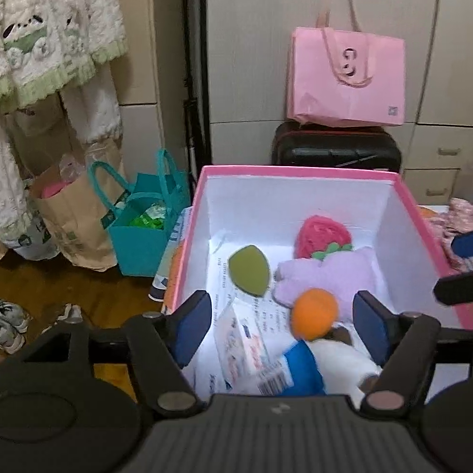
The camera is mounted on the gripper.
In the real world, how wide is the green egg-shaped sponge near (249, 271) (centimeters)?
4.0 centimeters.
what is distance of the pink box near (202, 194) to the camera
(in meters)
0.329 meters.
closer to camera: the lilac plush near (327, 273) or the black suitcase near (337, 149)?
The lilac plush.
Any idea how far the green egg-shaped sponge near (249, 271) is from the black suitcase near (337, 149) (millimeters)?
644 millimeters.
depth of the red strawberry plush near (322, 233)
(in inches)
14.7 inches.
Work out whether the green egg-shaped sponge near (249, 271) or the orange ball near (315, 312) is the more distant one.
The green egg-shaped sponge.
